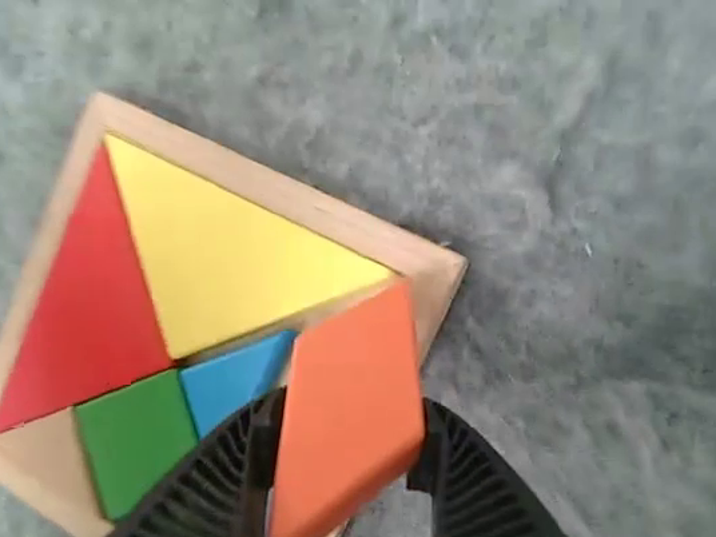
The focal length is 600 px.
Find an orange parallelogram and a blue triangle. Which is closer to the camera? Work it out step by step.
Orange parallelogram: at (341, 400), depth: about 11.7 cm
Blue triangle: at (234, 381), depth: about 16.5 cm
Comparison: 11.7 < 16.5
Closer to the camera: orange parallelogram
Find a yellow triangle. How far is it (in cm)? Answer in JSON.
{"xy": [225, 259], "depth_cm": 16.7}
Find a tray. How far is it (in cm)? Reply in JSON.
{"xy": [440, 285], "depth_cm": 15.0}
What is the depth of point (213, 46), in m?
0.178
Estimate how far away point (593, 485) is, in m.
0.148
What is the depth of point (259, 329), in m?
0.165
